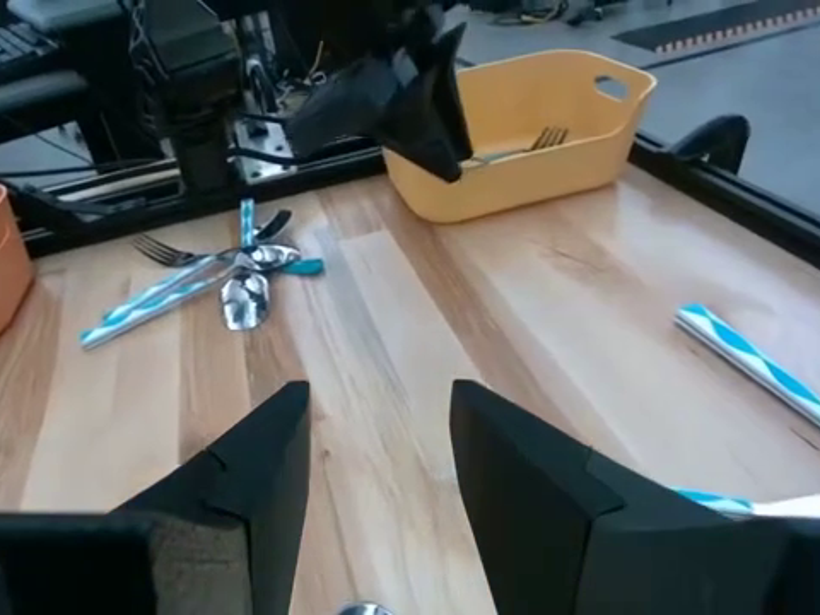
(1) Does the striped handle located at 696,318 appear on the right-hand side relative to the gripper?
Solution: yep
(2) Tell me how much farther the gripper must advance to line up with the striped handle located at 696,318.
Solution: 7.6 inches
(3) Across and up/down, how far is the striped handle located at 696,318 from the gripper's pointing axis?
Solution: right by 7.6 inches; down by 2.3 inches
